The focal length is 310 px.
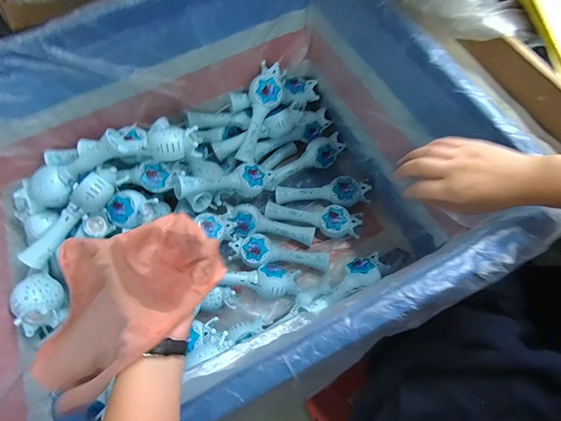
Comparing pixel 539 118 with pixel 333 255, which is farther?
pixel 333 255

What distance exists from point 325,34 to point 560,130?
17.91 inches

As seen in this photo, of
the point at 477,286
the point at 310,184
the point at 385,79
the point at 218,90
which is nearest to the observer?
the point at 477,286

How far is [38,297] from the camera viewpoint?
0.56m

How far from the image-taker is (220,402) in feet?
0.98

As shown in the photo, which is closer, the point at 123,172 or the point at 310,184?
the point at 123,172

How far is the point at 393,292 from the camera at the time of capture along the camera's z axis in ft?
1.07

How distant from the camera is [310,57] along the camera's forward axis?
2.496 feet

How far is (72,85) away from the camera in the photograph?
1.878 ft

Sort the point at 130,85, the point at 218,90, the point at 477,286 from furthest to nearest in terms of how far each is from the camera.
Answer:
1. the point at 218,90
2. the point at 130,85
3. the point at 477,286

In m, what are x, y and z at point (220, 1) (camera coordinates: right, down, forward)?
(-0.110, -0.385, 0.580)

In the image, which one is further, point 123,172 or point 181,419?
point 123,172

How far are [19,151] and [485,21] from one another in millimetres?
838

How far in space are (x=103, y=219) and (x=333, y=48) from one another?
23.69 inches

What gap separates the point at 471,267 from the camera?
328 mm

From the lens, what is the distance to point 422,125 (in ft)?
1.70

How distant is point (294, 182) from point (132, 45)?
0.46 m

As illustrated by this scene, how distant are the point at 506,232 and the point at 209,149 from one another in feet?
2.10

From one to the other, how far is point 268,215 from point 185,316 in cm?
47.2

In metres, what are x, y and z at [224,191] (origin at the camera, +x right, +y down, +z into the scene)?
(-0.130, -0.045, 0.732)

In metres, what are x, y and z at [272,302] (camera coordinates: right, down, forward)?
(-0.018, 0.208, 0.710)

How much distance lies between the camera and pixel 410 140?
0.56m

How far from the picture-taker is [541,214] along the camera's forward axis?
0.34m
